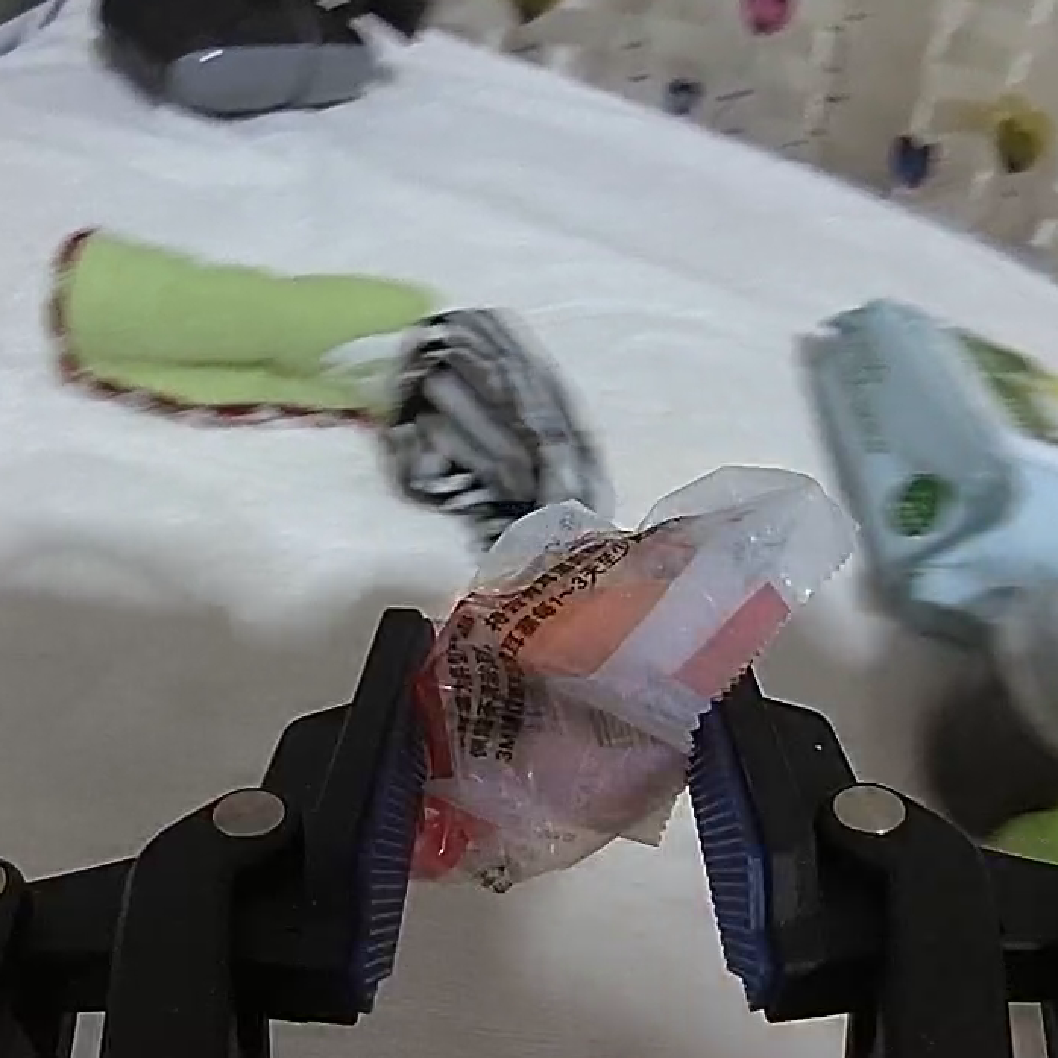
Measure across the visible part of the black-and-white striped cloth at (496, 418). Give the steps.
Physical size ≈ 5.7 cm
Edges: (389, 449), (570, 397)
Size in the image = √((570 − 389)² + (449 − 397)²) = 188 px
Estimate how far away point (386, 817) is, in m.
0.08
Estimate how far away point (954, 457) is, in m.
0.30
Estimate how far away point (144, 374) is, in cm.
25.7
